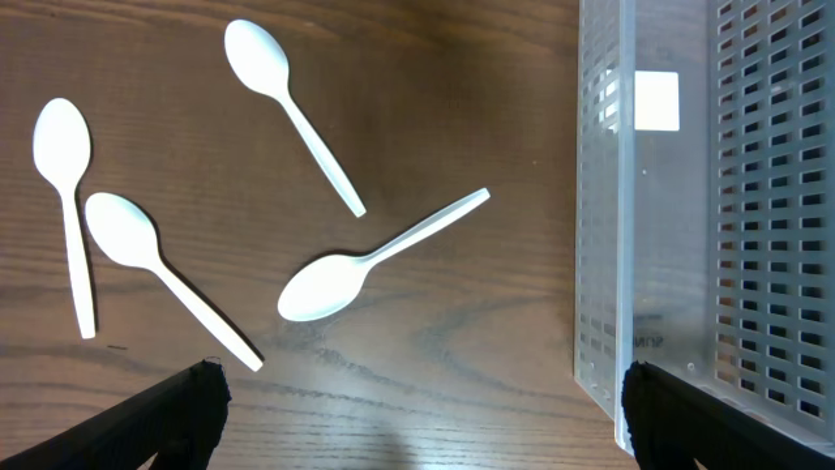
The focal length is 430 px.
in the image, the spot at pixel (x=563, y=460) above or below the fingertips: below
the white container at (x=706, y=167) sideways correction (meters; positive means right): 0.218
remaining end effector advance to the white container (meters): 0.242
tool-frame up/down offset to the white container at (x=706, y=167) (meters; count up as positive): -0.023
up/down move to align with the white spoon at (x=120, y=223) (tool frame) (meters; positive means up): -0.050
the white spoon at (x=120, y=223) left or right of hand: left
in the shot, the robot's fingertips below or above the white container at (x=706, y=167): below
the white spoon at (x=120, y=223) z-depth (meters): 0.295
